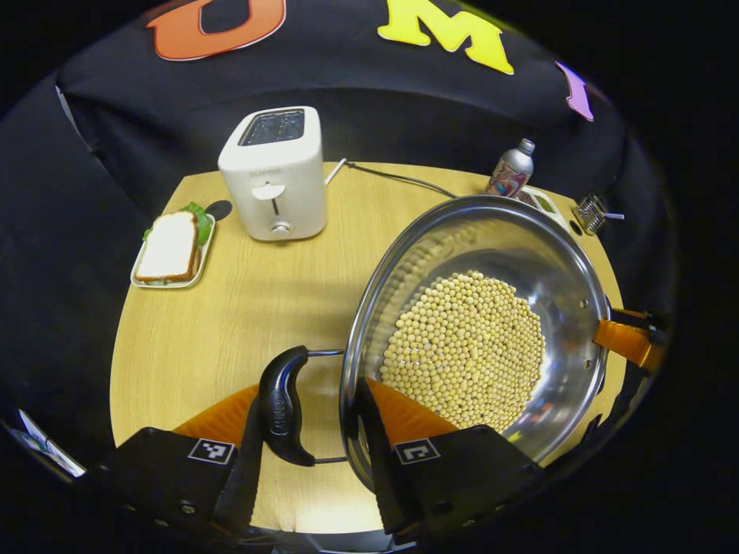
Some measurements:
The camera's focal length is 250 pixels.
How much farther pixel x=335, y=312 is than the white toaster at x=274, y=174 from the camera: 6.0 cm.
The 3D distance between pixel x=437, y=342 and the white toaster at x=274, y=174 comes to 23.3 cm.
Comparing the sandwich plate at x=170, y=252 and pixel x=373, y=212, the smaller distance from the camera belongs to the sandwich plate at x=170, y=252.
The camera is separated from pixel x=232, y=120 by 33.6 cm.
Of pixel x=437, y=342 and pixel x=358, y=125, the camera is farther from pixel x=358, y=125.
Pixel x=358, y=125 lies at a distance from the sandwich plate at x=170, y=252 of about 42.3 cm.
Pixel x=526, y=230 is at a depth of 18.5 cm.
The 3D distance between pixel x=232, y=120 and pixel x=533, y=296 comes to 58.3 cm.
